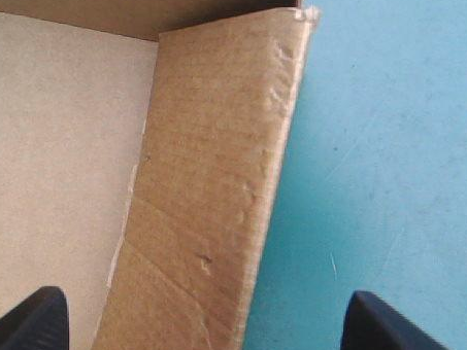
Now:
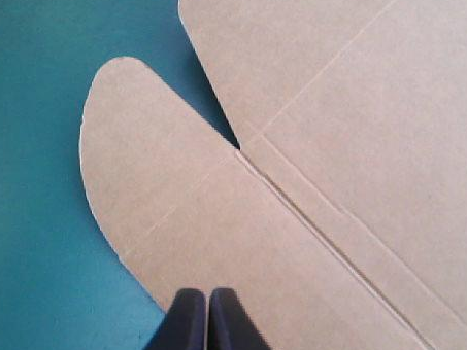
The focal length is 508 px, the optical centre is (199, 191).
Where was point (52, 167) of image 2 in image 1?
out of view
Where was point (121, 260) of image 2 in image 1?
out of view
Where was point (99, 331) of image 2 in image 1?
out of view
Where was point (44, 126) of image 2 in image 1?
out of view
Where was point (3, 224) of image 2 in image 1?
out of view
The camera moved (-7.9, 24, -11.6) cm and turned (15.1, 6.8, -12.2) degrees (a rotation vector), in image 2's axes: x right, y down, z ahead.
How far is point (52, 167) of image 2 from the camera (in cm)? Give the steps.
In image 1: out of view, so can't triangulate
Depth by eye ≈ 32.2 cm
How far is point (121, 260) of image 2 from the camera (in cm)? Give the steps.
In image 1: out of view, so can't triangulate
Depth by eye ≈ 30.4 cm
